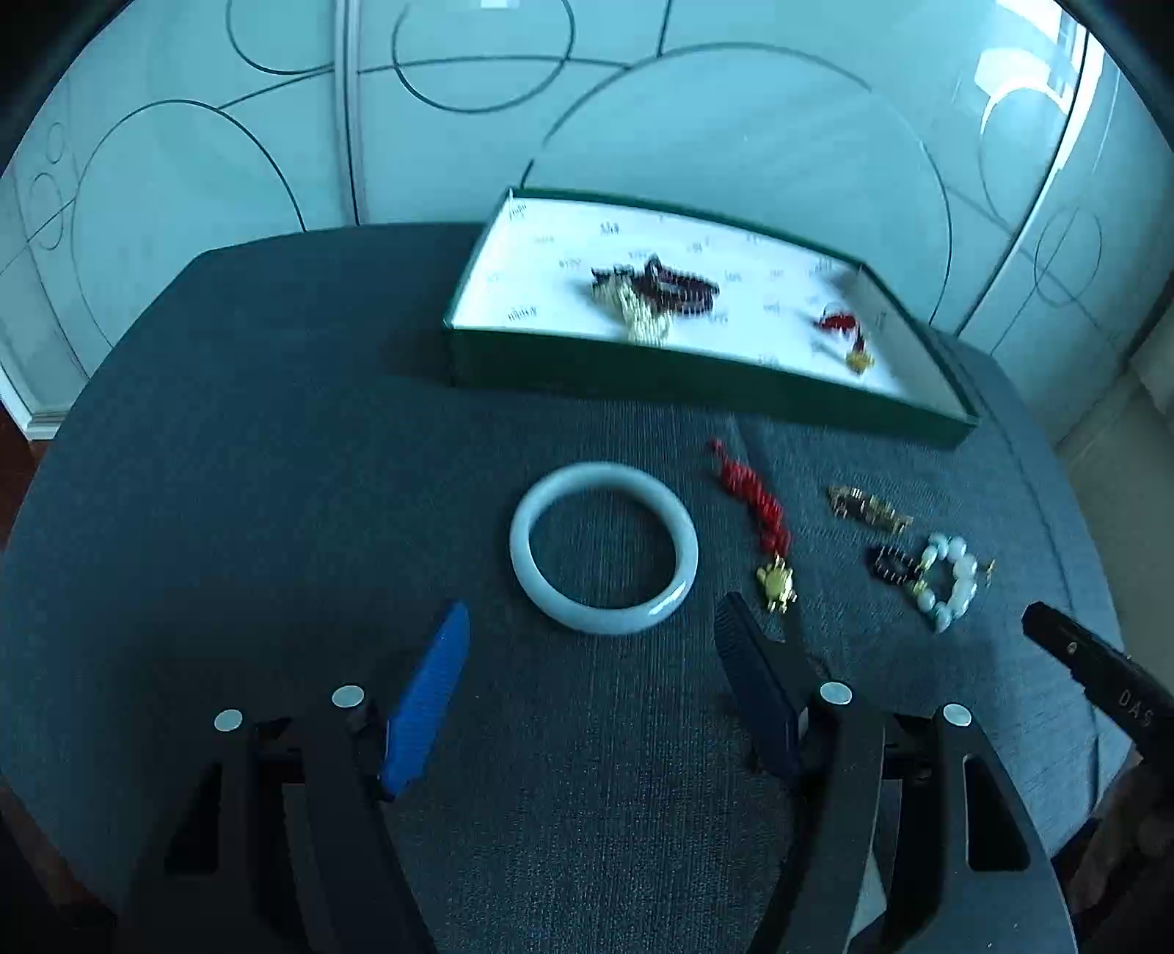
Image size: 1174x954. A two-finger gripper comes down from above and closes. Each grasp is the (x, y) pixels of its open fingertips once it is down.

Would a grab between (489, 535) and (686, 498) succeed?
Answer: Yes

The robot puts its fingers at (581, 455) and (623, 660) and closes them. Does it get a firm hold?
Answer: Yes

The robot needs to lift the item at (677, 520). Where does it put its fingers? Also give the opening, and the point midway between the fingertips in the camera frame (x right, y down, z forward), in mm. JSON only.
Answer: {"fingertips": [[492, 507], [716, 583]], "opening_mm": 90, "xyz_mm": [5, 21, 165]}

